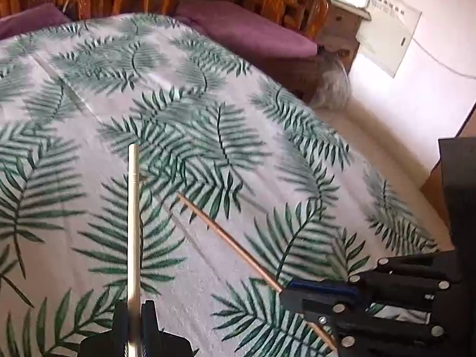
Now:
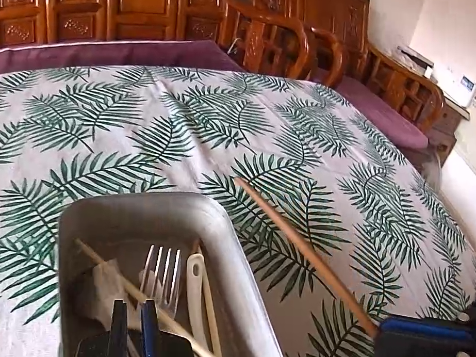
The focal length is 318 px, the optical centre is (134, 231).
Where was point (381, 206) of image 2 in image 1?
[175, 139]
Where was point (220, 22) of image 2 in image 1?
out of view
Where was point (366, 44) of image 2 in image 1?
out of view
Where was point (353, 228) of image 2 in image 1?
[99, 189]
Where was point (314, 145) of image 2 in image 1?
[84, 89]
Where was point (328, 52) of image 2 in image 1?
out of view
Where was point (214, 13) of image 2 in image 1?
out of view
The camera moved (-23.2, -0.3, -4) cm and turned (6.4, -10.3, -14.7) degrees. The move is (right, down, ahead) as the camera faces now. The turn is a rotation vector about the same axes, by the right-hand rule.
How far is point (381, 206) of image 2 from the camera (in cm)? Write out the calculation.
In image 1: (175, 139)
Lens distortion: too large to triangulate
Estimated depth ≈ 34.6 cm
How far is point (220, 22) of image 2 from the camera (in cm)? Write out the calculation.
In image 1: out of view, so can't triangulate
Estimated depth ≈ 102.5 cm
